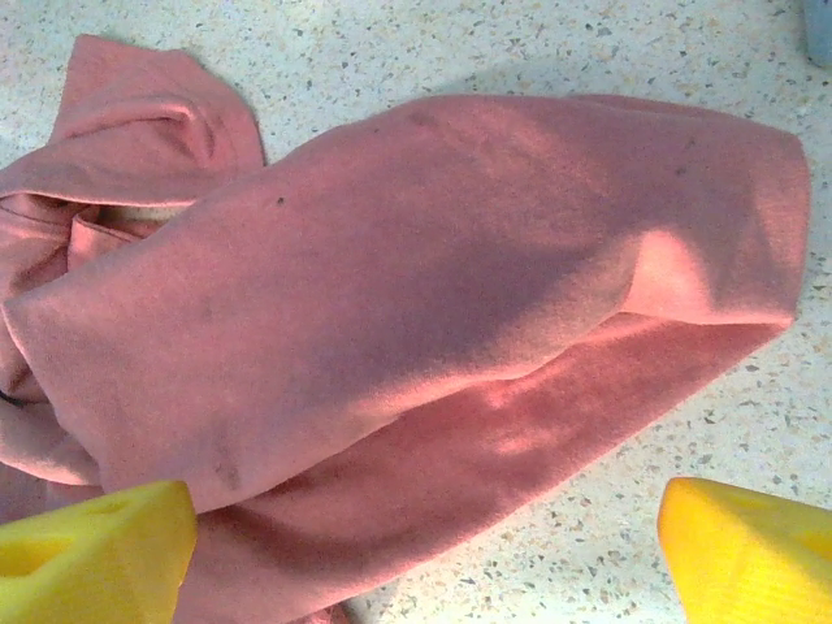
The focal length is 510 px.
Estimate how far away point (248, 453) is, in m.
0.172
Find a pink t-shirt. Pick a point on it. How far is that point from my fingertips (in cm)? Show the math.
Where the fingertips would meet: at (425, 506), depth ≈ 9.3 cm
Pink t-shirt: at (429, 286), depth ≈ 15.6 cm
Ahead = object depth - fingertip depth = 15.6 - 9.3 = 6.3 cm
Right of the fingertips ≈ 0.2 cm
Down from the fingertips ≈ -4.4 cm
Distance = sqrt(ahead^2 + right^2 + down^2) = sqrt(6.3^2 + 0.2^2 + (-4.4)^2) = 7.7 cm
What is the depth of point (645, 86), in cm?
19.5
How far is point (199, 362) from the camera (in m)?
0.181
